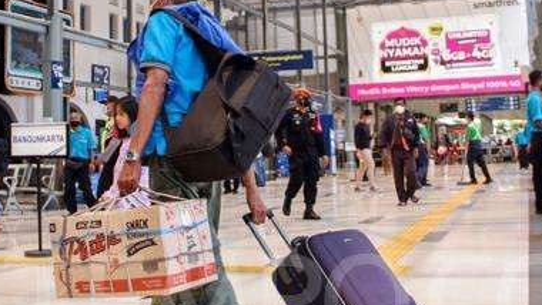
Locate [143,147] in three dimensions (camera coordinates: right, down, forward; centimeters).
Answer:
(-41, -2, 224)

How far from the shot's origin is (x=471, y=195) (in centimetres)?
1200

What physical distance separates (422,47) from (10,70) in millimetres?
16328

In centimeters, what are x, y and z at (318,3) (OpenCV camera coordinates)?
(202, -635, 3020)

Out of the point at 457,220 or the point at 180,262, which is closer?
the point at 180,262

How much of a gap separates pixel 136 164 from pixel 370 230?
5.38 meters

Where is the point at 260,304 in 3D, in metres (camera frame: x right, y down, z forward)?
(-0.06, 0.84, 3.95)

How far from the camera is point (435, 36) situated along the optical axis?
26797mm

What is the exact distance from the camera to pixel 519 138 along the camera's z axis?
1352cm

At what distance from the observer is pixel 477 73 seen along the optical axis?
26.7 metres

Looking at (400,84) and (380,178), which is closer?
(380,178)

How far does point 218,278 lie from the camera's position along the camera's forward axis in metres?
2.30

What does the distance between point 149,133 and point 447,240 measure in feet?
15.5

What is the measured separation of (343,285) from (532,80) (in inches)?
267

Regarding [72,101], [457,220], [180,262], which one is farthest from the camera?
[72,101]

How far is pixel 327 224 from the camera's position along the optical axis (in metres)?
8.06

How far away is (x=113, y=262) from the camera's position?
1994mm

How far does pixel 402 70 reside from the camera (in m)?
27.4

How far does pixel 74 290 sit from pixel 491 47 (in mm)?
26283

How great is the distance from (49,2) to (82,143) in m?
4.14

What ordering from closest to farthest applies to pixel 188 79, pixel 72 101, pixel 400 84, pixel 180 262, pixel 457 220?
pixel 180 262 < pixel 188 79 < pixel 457 220 < pixel 72 101 < pixel 400 84

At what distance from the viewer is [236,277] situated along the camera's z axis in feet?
15.8
